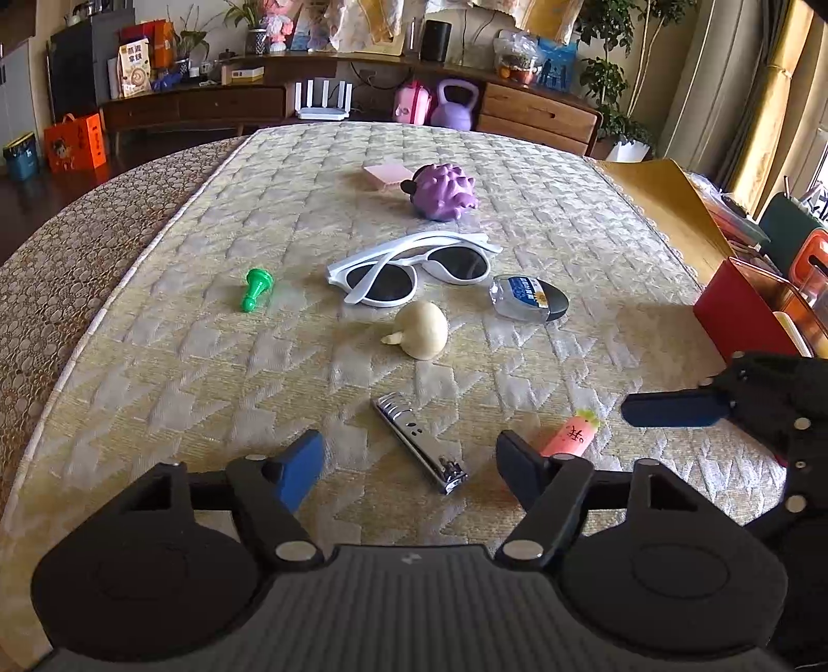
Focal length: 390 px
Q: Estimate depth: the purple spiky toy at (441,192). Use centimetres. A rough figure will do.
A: 28
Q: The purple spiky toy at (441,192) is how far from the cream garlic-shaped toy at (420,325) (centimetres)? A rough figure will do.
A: 14
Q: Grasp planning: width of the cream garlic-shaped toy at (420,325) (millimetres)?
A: 30
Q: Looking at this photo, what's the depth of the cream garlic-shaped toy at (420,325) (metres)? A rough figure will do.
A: 0.20
